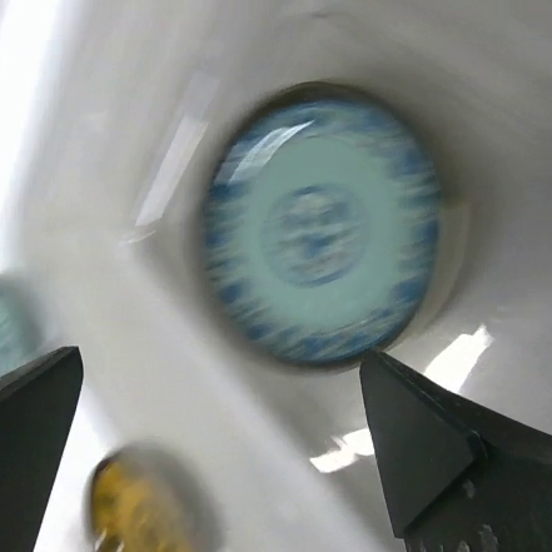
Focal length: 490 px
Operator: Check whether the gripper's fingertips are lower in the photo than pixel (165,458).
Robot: No
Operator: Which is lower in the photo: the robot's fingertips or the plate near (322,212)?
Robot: The robot's fingertips
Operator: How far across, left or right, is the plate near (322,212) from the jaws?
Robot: Right: 1.9 inches
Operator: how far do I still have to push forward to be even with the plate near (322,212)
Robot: 4.6 inches
